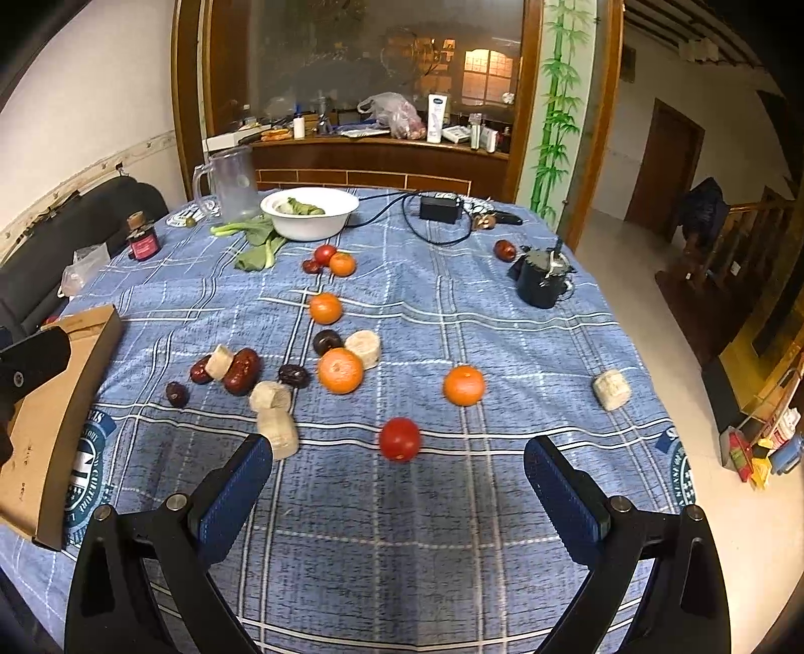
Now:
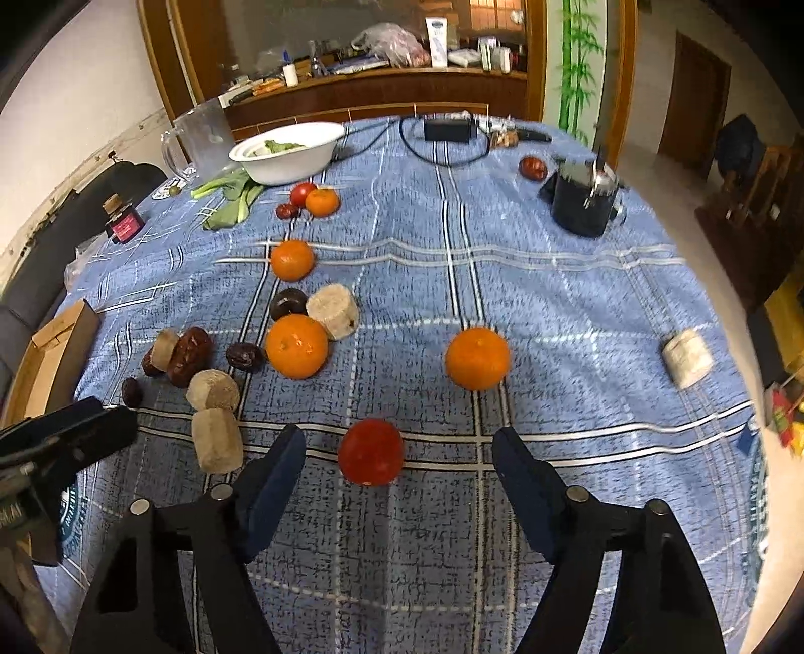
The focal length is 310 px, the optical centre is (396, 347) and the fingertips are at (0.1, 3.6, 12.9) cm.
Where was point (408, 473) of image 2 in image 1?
[422, 456]
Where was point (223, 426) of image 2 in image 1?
[287, 422]
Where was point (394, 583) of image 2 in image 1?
[418, 527]
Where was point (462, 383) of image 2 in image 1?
[454, 401]
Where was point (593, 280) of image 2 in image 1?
[543, 338]
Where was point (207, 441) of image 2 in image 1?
[275, 431]
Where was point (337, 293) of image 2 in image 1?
[368, 336]
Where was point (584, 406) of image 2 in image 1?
[534, 417]
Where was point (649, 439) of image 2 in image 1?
[581, 437]
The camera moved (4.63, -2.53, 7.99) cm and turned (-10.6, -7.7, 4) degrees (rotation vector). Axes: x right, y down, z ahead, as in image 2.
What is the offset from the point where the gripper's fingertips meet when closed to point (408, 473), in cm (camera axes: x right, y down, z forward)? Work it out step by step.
Match in image 1: (422, 456)
Lens distortion: small
Without the rotation = (422, 456) rotated by (10.6, 7.7, -4) degrees = (468, 393)
Disparity in y = 393 - 473 = -80 px
Pixels from centre = 393 - 347 = 46 px
Depth = (focal length · move down - pixels from centre · move ahead) / disparity = (310 · (-2.53) - 46 · 7.99) / (-80) = (-784.3 - 367.54) / (-80) = -1151.84 / (-80) = 14.4 cm
Right of the camera ≈ 0.6 cm
Down from the camera ≈ 6.2 cm
Offset = (right, down, depth) - fingertips = (0.6, 6.2, 14.4) - (0.1, 3.6, 12.9) = (0.5, 2.6, 1.5) cm
Between the fingers? no
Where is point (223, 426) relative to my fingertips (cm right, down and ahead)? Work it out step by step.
Match in image 1: (287, 422)
Lens distortion: too large to triangulate
Estimated depth ≈ 14.3 cm
Right of the camera ≈ -9.3 cm
Down from the camera ≈ 4.2 cm
Offset = (right, down, depth) - fingertips = (-9.3, 4.2, 14.3) - (0.1, 3.6, 12.9) = (-9.4, 0.6, 1.4) cm
Between the fingers? no
